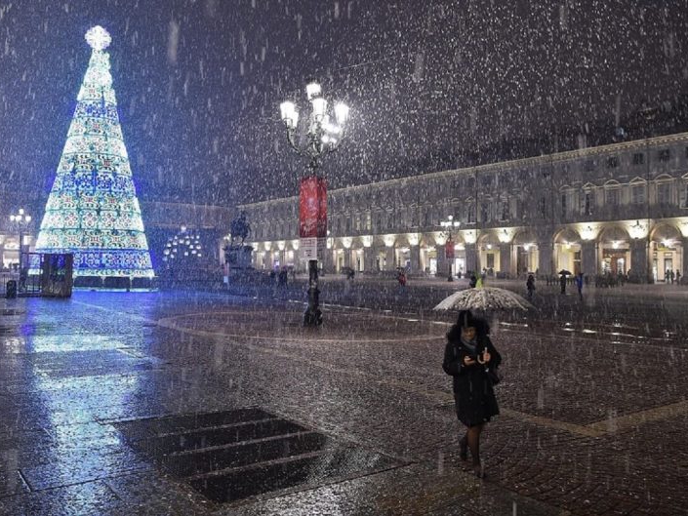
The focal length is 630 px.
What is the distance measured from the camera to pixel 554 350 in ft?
39.0

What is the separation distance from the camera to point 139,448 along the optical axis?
17.5 feet

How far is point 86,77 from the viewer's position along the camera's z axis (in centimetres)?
2733

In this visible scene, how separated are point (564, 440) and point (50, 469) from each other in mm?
4368

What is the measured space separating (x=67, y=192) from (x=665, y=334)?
2395 cm

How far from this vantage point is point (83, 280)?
31828mm

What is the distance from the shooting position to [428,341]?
13.0 metres

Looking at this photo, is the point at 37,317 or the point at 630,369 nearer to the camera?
the point at 630,369

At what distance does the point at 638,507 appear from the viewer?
4176 mm

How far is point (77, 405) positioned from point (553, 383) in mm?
6002

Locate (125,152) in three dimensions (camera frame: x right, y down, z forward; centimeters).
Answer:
(-998, -481, 2850)

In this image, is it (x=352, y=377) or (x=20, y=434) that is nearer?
(x=20, y=434)

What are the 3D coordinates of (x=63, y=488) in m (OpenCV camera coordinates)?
(-1.95, 1.61, 4.34)

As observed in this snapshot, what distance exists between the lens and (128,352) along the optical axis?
1086cm

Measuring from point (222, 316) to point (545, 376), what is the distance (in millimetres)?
11519

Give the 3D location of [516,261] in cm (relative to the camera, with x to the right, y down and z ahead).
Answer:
(1568, 36, 5732)

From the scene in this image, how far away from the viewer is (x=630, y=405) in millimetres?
7260

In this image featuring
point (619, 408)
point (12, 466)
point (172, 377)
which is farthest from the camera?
point (172, 377)

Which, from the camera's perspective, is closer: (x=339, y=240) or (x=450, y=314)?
(x=450, y=314)

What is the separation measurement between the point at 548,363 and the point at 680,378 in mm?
1975

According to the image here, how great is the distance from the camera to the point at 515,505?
13.7ft

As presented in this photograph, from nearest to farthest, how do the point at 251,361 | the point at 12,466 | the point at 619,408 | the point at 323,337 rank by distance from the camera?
the point at 12,466 < the point at 619,408 < the point at 251,361 < the point at 323,337

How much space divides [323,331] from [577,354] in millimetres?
5789
